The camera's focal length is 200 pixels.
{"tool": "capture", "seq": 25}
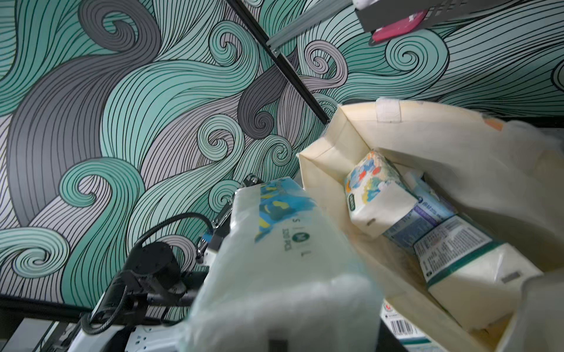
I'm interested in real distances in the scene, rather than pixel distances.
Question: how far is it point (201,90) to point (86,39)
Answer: 28.4 centimetres

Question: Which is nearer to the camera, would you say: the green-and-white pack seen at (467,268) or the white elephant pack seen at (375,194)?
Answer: The green-and-white pack

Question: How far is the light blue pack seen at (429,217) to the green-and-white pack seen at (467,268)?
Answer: 12.0 centimetres

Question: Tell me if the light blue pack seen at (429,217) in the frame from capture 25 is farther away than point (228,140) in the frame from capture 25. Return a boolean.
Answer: False

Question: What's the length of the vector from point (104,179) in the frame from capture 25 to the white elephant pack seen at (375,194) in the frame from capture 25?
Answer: 72.1 centimetres

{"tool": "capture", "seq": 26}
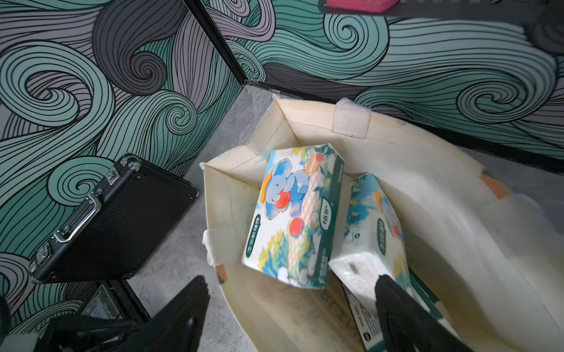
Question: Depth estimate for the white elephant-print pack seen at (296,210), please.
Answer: 20.3 centimetres

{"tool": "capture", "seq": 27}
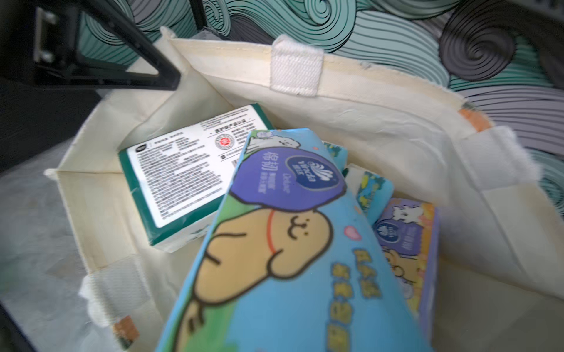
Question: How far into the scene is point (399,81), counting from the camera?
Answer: 13.2 centimetres

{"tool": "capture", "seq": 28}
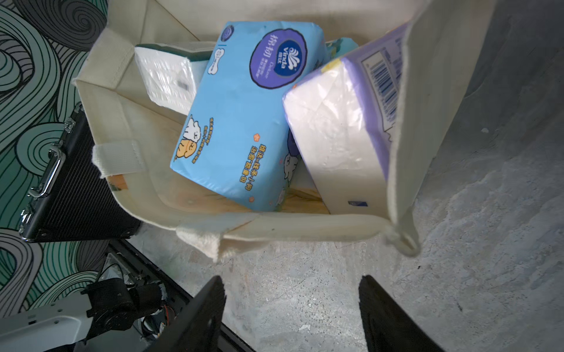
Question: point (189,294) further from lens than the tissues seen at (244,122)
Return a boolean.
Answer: True

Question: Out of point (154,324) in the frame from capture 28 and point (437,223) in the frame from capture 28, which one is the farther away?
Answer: Point (154,324) in the frame from capture 28

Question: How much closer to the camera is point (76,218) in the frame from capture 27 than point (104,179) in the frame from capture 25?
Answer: 42.8 centimetres

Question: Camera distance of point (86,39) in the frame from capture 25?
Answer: 50.4 centimetres

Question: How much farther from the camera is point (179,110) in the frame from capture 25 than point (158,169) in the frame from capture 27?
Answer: 48.5 centimetres

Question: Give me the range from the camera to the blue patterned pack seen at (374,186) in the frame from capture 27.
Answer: 20.0 centimetres

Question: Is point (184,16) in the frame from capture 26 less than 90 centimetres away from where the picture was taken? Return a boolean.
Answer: True

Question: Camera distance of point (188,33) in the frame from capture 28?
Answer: 25.5 centimetres

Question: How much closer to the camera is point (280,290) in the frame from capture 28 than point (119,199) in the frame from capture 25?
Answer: 22.7 centimetres

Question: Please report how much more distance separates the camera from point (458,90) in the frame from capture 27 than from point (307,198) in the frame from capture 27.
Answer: 34.5 centimetres

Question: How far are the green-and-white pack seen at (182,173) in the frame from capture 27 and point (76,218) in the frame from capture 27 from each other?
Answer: 7.9 centimetres

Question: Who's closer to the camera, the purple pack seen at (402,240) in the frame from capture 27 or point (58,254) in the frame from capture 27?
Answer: The purple pack seen at (402,240) in the frame from capture 27

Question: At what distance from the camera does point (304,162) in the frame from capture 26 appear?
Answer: 21.7 centimetres

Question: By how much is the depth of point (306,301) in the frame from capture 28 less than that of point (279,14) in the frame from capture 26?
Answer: 11.4 centimetres

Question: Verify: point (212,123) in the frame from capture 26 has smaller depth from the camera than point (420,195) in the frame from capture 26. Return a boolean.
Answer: False

